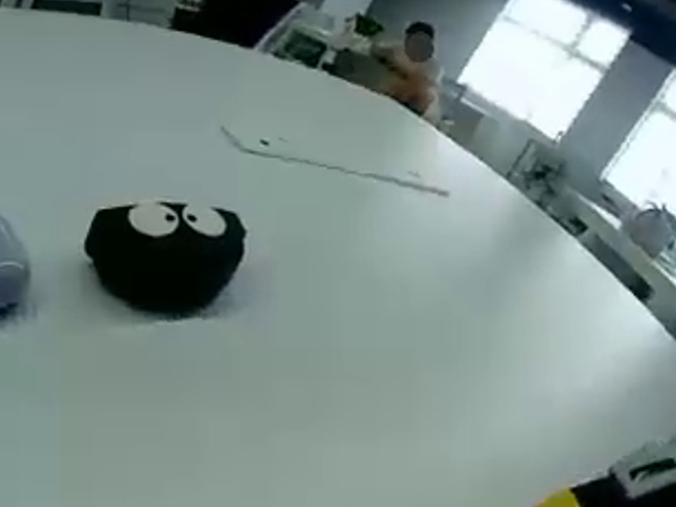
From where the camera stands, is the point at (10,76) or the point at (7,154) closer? Of the point at (10,76) and the point at (7,154), the shallower in depth is the point at (7,154).
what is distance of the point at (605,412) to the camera Relative to the camera, the point at (605,412) sits at a depth of 30.3 cm.
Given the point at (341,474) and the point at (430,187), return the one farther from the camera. Comparing how far the point at (341,474) and the point at (430,187) are from the camera, the farther is the point at (430,187).
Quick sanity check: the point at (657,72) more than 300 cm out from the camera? Yes
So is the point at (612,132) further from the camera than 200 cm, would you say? Yes
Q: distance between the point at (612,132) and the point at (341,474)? Measured in 3D, the distance from the point at (612,132) to the point at (341,474) is 504.1 cm.
